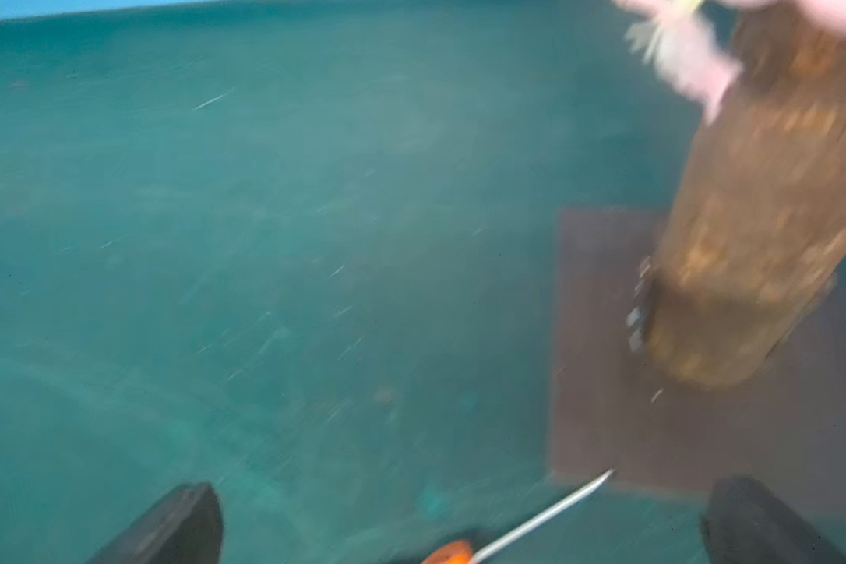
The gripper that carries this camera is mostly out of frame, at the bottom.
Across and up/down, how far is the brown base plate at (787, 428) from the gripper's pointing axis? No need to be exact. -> You'd move 151 mm to the right and 104 mm down.
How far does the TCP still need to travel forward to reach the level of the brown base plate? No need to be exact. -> About 119 mm, forward only.
